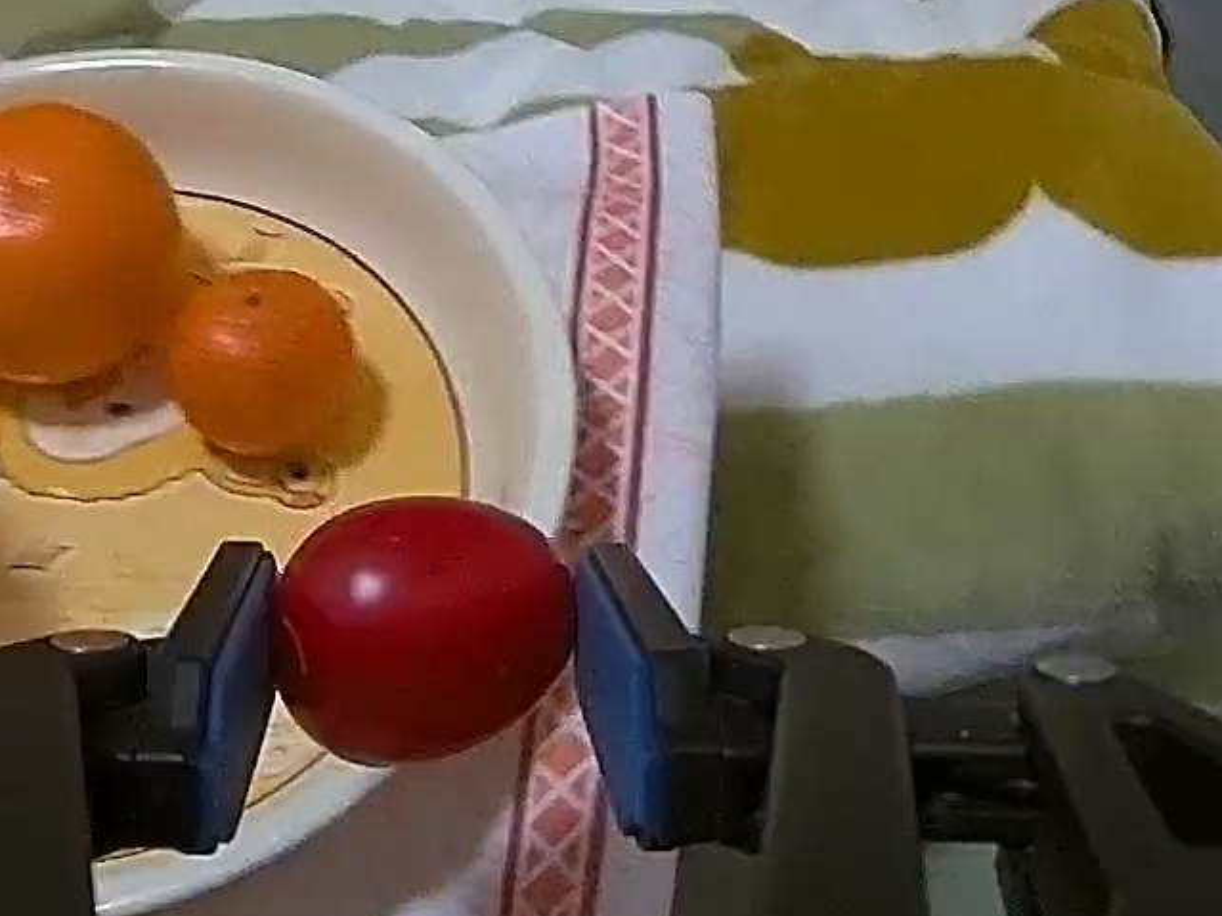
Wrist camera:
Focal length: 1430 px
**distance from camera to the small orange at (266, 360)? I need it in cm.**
Approx. 26.4 centimetres.

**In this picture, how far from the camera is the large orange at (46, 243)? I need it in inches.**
Approx. 10.6 inches.

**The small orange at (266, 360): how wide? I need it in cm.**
Approx. 3.7 centimetres.

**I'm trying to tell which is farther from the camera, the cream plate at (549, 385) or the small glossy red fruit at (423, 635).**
The cream plate.

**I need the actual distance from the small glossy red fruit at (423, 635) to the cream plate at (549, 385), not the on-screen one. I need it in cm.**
Approx. 12.2 centimetres.

